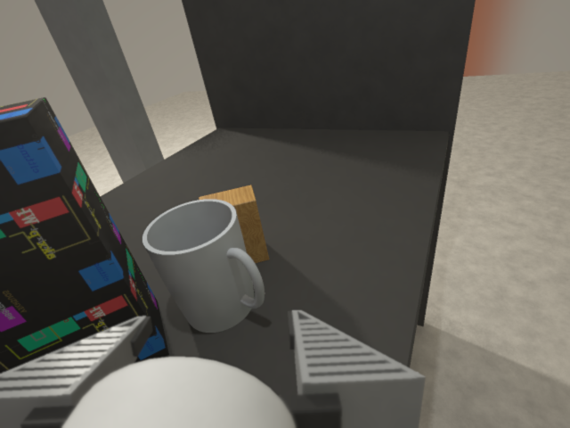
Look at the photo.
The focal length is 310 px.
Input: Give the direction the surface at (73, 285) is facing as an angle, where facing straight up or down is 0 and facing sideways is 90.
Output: 90 deg
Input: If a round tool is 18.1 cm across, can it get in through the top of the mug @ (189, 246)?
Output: nope
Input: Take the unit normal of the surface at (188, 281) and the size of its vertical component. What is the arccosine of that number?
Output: 89 deg
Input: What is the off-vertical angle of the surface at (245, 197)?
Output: 89 deg
